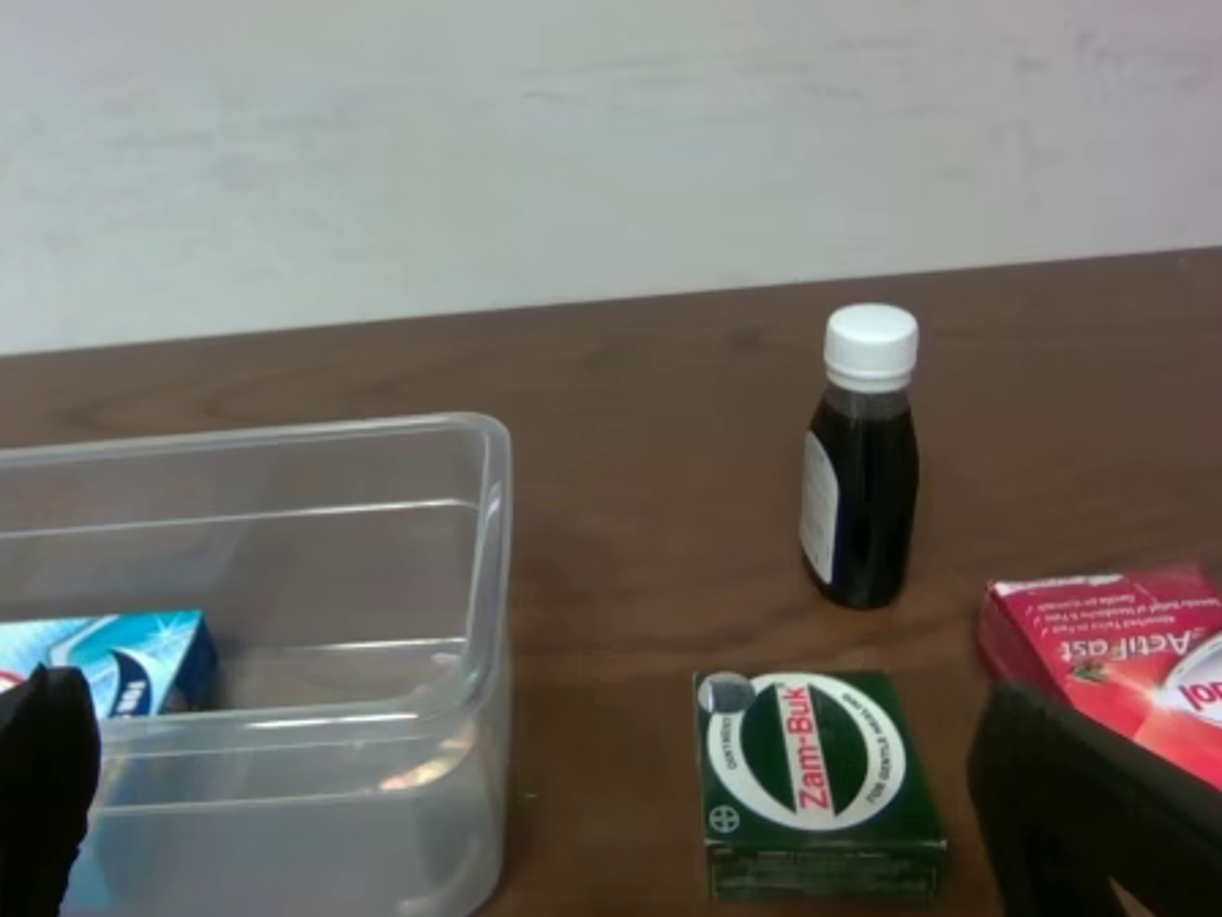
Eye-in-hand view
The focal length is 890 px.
open gripper how much for the bottle?
Approximately 3.7 centimetres.
Estimate the white cap's real width, not how big it looks in the image.
Approximately 2.8 centimetres.
Need the closer of the container near (x=301, y=803) and the red box near (x=1130, y=642) to the camera.
The container.
